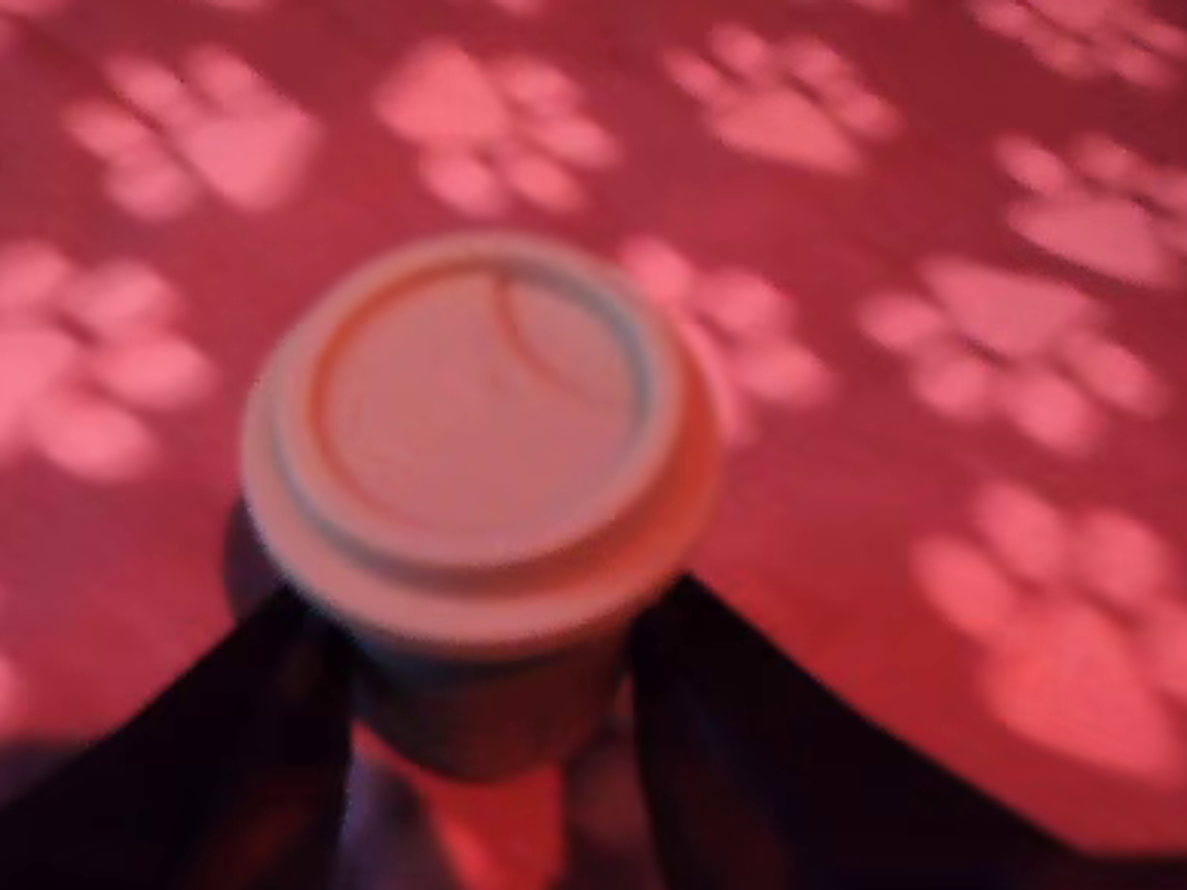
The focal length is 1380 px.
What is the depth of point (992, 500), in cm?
16.0
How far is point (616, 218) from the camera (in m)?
0.184
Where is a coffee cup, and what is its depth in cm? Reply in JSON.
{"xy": [484, 429], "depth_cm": 9.4}
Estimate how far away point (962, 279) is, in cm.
18.3
